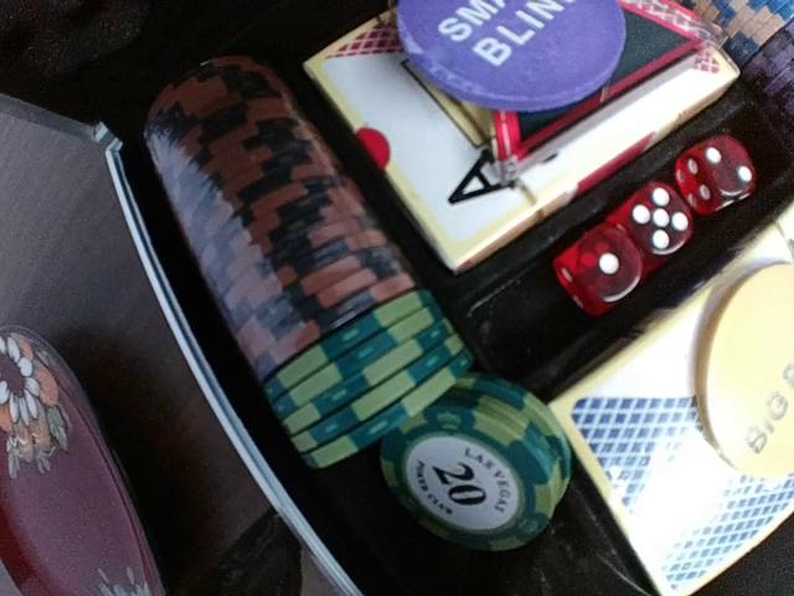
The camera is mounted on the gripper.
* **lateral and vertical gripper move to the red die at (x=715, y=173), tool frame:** Right: 2.8 inches and up: 3.3 inches
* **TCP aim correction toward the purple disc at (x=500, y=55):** Right: 0.6 inches and up: 4.0 inches
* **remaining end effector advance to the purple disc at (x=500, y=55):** 0.7 inches
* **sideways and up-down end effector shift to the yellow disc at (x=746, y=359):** Right: 2.6 inches and up: 2.0 inches
